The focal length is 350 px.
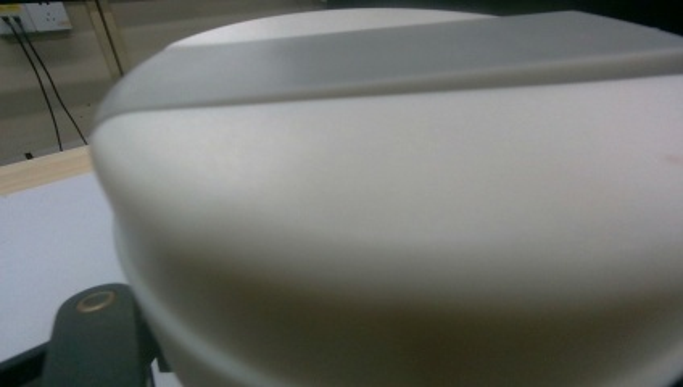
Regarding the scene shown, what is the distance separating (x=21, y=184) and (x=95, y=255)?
0.160 metres

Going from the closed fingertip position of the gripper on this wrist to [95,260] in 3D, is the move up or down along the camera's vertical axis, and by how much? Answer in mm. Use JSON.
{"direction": "down", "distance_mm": 33}

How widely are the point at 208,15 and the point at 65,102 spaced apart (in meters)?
0.570

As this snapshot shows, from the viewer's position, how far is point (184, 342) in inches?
2.39

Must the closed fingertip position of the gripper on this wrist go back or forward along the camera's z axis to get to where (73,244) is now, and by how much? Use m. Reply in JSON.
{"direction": "forward", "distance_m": 0.108}

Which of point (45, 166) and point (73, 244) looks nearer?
point (73, 244)

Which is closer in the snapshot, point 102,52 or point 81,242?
point 81,242

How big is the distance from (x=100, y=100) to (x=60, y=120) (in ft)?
0.443

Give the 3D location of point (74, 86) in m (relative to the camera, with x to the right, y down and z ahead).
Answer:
(-0.865, -0.349, 1.124)

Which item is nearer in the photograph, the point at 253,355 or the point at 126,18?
the point at 253,355

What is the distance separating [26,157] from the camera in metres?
1.113

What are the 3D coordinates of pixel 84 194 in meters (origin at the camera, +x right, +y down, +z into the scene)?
(-0.194, 0.000, 0.262)

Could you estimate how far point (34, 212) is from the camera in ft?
0.804

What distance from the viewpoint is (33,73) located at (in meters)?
1.033

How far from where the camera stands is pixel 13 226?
23.3cm

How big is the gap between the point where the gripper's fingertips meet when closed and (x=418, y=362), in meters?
0.062

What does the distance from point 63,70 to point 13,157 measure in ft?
1.036

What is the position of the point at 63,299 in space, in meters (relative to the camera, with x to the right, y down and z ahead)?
(-0.151, 0.057, 0.189)

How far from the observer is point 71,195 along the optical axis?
0.261 metres

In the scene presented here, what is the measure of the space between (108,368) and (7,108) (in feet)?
4.606

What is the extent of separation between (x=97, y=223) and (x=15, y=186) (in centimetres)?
13.3

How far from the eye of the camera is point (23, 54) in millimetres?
999

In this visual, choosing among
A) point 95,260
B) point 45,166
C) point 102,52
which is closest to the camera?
point 95,260

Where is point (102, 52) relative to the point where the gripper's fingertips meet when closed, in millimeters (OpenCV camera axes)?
(-792, -469, 1019)

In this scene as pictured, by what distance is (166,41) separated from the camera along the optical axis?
4.095ft

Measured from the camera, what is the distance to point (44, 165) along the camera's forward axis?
0.329 m

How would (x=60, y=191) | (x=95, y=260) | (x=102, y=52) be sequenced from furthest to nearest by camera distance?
(x=102, y=52) > (x=60, y=191) > (x=95, y=260)
